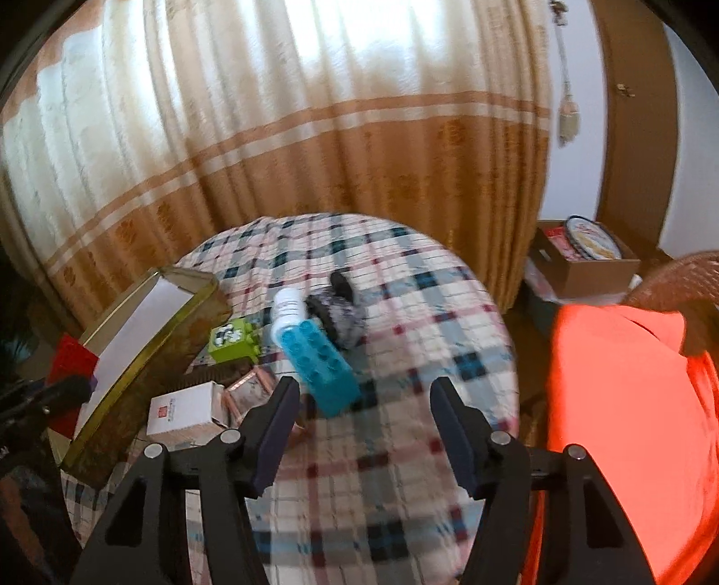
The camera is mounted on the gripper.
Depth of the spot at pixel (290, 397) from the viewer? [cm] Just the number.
10.3

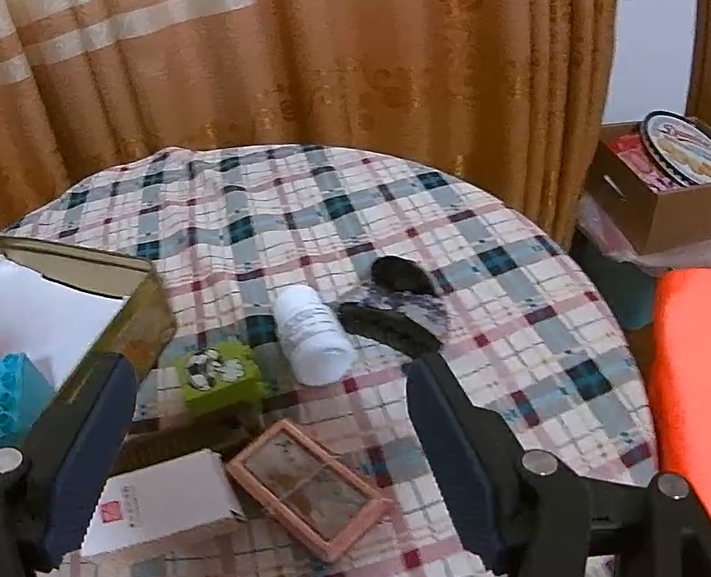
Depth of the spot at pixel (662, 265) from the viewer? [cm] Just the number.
83.7

